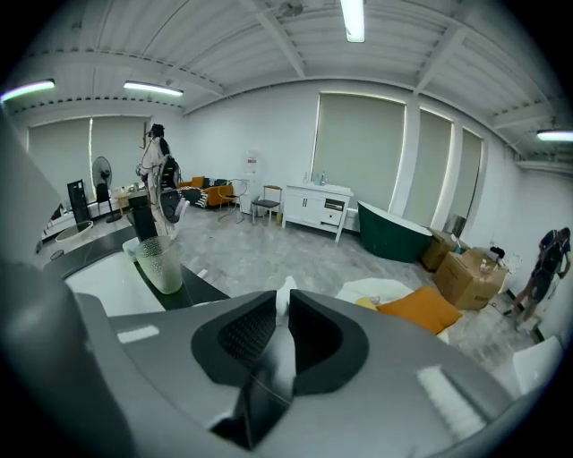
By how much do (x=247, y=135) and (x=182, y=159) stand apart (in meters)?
2.60

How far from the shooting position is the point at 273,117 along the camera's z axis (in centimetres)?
222.7

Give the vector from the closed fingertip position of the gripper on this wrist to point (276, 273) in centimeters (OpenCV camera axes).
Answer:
(-6.7, 44.3, 120.6)

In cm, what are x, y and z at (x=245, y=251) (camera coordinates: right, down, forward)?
(-45.7, 33.8, 158.9)

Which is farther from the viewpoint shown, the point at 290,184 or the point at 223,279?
the point at 290,184

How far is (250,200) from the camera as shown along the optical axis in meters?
2.62

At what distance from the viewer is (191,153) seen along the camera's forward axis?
3293 mm

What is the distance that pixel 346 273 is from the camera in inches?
54.00

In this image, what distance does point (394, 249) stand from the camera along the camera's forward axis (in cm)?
155.9

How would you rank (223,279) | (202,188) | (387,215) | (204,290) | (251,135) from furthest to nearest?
(202,188)
(251,135)
(387,215)
(223,279)
(204,290)

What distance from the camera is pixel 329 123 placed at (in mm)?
1972

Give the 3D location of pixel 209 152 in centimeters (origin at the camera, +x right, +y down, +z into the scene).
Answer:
(-189.0, -183.7, 300.9)

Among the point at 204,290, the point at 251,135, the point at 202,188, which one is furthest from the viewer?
the point at 202,188

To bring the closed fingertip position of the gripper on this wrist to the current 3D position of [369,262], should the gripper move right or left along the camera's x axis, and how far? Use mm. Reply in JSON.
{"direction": "right", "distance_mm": 1130}

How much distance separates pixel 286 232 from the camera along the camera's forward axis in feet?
7.13

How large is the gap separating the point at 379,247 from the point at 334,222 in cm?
74.1

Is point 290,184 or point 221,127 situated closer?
point 290,184

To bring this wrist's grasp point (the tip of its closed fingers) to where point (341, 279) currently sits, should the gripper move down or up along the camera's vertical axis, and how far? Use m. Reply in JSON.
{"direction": "down", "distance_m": 0.523}

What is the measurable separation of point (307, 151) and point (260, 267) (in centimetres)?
205.6

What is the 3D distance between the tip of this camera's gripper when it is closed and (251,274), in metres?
1.27

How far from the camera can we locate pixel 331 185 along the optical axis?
223.3cm

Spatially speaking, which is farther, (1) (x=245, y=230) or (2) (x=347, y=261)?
(1) (x=245, y=230)

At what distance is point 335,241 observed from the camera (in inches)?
79.98

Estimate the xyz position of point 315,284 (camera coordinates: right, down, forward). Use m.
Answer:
(0.305, 0.575, 1.214)

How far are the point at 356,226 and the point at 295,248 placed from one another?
1256mm

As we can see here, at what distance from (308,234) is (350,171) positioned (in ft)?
4.31

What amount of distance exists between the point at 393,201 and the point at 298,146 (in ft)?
6.33
